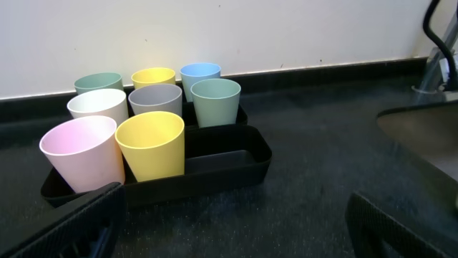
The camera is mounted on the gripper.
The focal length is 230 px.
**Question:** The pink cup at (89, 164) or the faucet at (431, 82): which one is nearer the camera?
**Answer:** the pink cup

